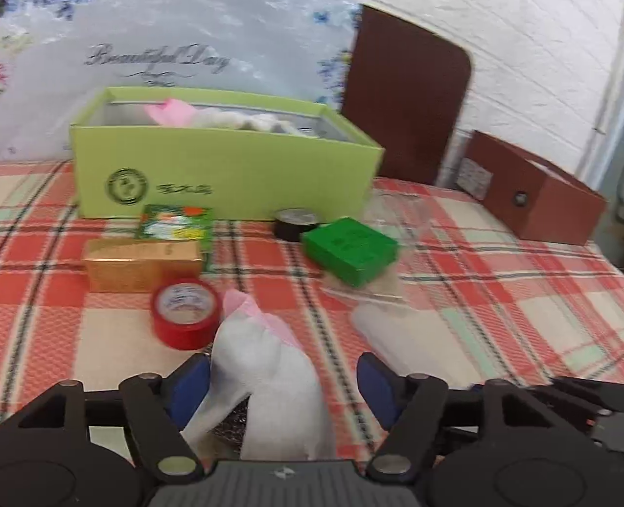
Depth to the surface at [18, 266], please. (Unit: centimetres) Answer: About 21.2 centimetres.
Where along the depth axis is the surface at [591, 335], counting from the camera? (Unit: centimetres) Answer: About 34.9 centimetres.
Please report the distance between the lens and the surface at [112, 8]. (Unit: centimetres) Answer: About 29.9 centimetres.
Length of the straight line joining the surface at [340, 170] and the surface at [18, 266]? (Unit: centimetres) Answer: About 29.2 centimetres.
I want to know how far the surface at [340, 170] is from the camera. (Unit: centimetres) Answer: About 33.4 centimetres.
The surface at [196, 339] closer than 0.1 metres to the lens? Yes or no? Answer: No.
